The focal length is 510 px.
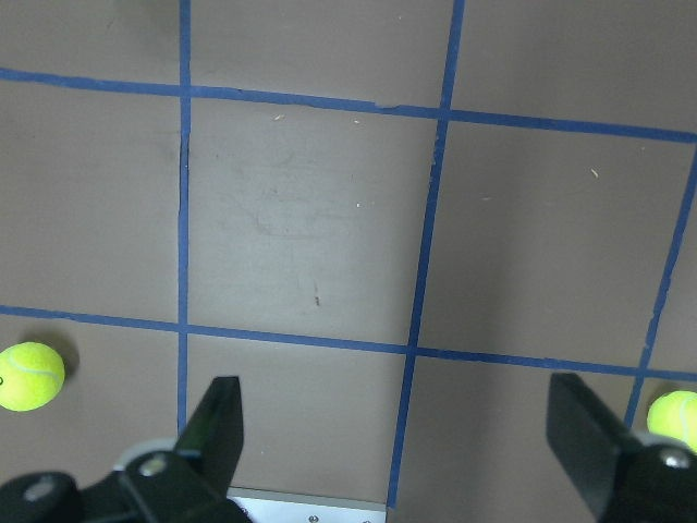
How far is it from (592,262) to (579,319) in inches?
2.41

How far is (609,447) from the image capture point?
0.353 feet

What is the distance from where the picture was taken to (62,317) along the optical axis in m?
0.534

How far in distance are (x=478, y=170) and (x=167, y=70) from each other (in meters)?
0.302

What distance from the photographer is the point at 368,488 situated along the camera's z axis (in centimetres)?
57.7

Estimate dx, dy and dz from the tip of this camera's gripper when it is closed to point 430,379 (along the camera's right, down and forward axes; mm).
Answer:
(66, 88, 380)

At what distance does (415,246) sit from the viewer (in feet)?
1.645

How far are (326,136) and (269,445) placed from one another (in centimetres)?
34.0

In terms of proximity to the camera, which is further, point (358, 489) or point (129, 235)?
point (358, 489)

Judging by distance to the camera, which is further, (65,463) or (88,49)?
(65,463)

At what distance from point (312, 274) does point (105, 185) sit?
21.8 cm

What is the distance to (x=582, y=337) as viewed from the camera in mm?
522

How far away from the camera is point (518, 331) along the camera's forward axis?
0.522m

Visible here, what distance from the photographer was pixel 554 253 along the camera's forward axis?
0.499 meters

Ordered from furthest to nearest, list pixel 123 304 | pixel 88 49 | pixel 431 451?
pixel 431 451 > pixel 123 304 > pixel 88 49

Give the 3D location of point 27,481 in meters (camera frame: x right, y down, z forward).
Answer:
(-0.061, 0.041, 0.093)

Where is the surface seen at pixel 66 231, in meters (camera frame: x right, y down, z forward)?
(-0.290, -0.028, 0.508)

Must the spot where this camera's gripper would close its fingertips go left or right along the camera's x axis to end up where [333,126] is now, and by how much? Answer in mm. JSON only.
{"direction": "left", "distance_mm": 34}

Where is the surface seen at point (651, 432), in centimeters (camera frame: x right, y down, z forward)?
(30.1, 17.6, 51.8)

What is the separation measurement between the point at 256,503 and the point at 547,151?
0.486 meters

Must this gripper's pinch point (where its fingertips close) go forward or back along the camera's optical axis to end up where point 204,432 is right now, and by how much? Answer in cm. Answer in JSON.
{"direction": "back", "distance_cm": 4.6}

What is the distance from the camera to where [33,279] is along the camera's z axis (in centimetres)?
52.3

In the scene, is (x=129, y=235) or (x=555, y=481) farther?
(x=555, y=481)

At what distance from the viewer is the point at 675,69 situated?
0.452m

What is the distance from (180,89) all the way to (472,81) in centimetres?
26.7

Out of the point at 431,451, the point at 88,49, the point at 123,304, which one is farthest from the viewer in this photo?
the point at 431,451

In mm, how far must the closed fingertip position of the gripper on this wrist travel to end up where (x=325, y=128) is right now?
356
